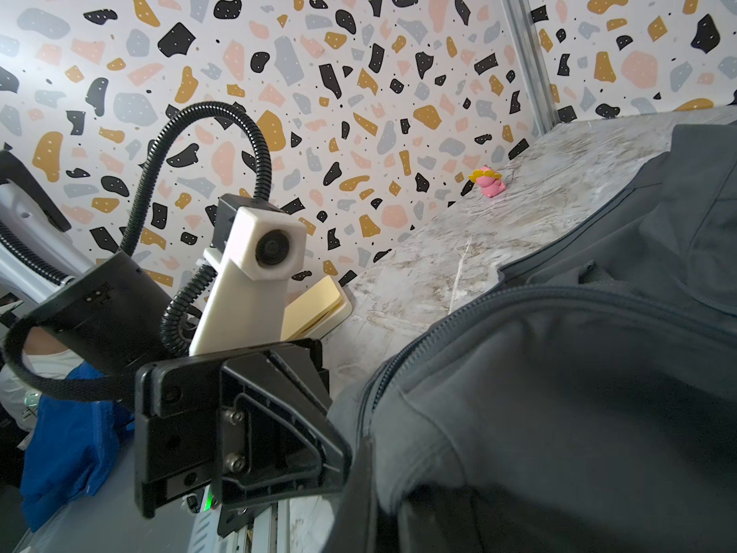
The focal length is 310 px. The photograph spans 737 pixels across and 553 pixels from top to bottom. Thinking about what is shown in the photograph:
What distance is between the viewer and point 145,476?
14.4 cm

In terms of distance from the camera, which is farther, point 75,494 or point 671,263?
point 75,494

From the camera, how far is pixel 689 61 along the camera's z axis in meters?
0.42

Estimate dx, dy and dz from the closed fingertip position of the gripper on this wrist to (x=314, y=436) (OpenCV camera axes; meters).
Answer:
(-0.026, 0.011, 0.034)

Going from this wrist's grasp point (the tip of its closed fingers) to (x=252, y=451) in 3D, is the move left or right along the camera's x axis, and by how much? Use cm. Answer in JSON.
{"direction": "left", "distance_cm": 6.0}

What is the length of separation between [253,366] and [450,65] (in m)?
0.69

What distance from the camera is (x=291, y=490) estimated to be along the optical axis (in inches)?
5.27

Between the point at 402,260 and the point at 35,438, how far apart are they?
0.73 meters

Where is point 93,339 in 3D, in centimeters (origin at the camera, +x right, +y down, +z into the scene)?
(-15.7, 3.4, 18.8)

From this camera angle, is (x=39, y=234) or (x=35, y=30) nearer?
(x=39, y=234)

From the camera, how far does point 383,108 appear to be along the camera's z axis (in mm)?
631

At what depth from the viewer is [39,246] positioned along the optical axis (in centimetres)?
27.3

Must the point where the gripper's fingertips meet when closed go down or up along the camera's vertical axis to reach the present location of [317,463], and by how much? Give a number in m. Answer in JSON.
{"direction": "down", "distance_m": 0.021}

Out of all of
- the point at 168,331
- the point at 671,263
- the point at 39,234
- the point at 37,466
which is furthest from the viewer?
the point at 37,466

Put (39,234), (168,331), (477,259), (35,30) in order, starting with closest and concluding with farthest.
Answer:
(168,331)
(39,234)
(477,259)
(35,30)

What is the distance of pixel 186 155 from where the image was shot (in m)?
0.58

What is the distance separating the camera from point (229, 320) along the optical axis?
6.86 inches

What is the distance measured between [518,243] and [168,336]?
406 mm

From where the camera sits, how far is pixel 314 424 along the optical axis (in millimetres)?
129

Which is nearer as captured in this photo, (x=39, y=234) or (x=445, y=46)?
(x=39, y=234)

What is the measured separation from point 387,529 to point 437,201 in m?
0.70

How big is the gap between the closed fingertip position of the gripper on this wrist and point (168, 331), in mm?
154

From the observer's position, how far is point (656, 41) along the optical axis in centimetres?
44.5

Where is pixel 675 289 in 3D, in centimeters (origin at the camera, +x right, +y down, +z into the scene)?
(25.0, 1.0, 23.7)

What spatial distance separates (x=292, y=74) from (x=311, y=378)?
59.3 centimetres

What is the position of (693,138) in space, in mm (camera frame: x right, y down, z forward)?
(280, -112, 249)

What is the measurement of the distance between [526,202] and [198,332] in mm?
491
